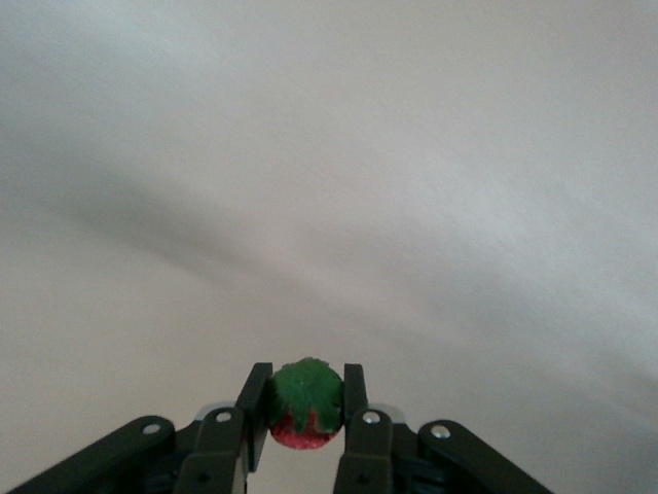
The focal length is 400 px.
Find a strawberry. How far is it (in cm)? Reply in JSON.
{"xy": [306, 400], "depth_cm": 13.4}
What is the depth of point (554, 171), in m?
0.302
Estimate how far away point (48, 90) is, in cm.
25.8
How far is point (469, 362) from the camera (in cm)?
34.1
